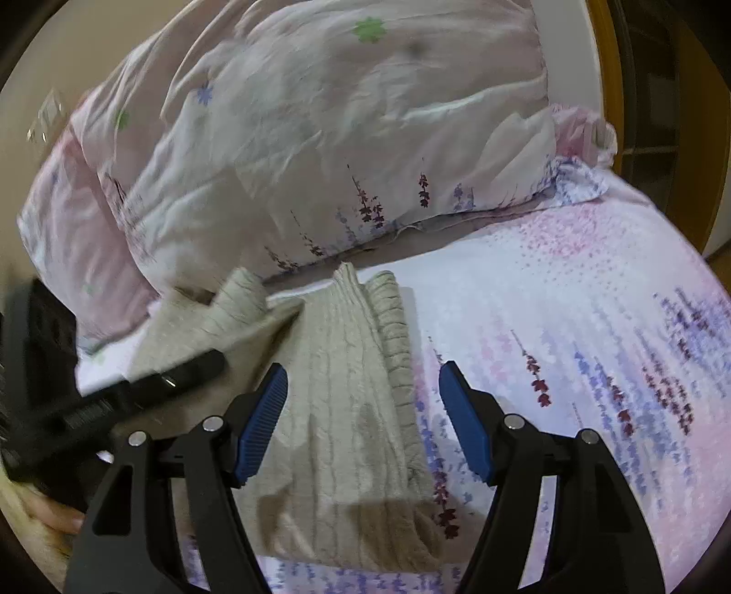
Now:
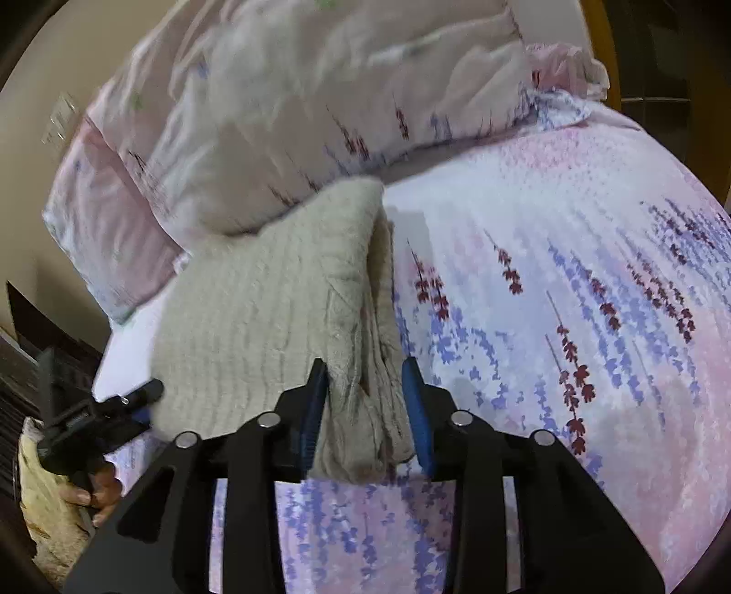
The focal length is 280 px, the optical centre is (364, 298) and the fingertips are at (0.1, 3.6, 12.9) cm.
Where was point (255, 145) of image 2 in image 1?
[256, 197]
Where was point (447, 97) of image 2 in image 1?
[479, 167]
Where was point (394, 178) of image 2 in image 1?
[409, 253]
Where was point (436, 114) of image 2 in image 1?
[462, 184]
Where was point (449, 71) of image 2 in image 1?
[485, 137]
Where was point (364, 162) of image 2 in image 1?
[375, 230]
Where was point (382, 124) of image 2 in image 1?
[405, 191]
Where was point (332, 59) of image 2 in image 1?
[364, 108]
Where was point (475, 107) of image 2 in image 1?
[503, 180]
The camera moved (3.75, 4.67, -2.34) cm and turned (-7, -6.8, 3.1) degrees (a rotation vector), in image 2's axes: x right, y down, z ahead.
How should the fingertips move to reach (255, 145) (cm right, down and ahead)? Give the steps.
Match in image 1: (256, 197)
Lens distortion: too large to triangulate
Estimated depth ≈ 23.0 cm
Right of the camera ≈ -10.7 cm
Down from the camera ≈ -15.1 cm
From the fingertips = (right, down, depth) - fingertips = (-10.7, -15.1, 23.0) - (0.1, 3.6, 12.9) = (-10.8, -18.7, 10.1) cm
If I closed now, would that point be between the fingertips? no
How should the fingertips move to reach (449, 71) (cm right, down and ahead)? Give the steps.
Match in image 1: (485, 137)
Lens distortion: large, but it mostly cancels out here
With the camera's turn undone = (485, 137) rotated by (7, 6.8, -3.1) degrees = (528, 67)
Disparity in x = 528 - 449 = 79 px
Pixels from centre = 528 - 364 = 164 px
Depth = (focal length * move right - pixels from centre * move ahead) / disparity = (280 * 3.75 - 164 * (-2.34)) / 79 = (1050 - (-383.76)) / 79 = 1433.76 / 79 = 18.1 cm
Right of the camera ≈ 7.6 cm
Down from the camera ≈ -20.5 cm
From the fingertips = (right, down, depth) - fingertips = (7.6, -20.5, 18.1) - (0.1, 3.6, 12.9) = (7.5, -24.1, 5.2) cm
If I closed now, would that point be between the fingertips? no
